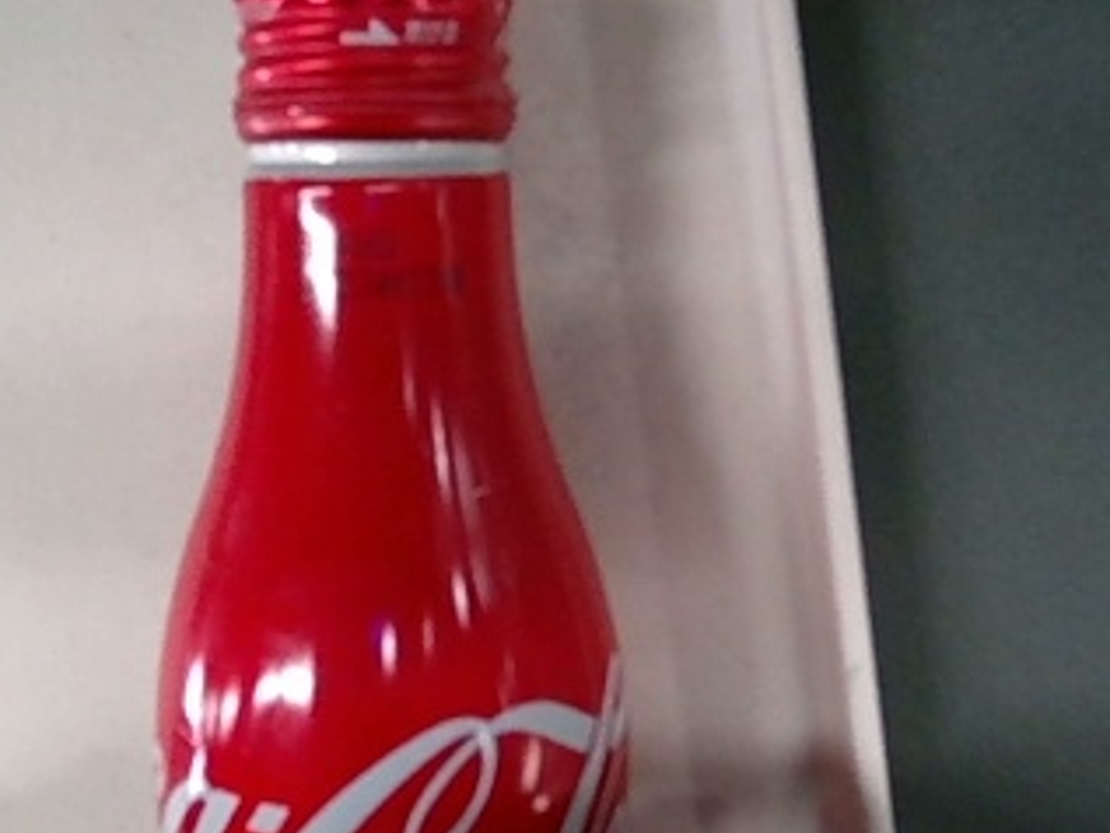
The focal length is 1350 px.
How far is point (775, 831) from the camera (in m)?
0.181
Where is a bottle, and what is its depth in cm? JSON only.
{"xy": [386, 778], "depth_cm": 13.4}
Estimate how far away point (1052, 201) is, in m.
0.160
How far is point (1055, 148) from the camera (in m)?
0.159
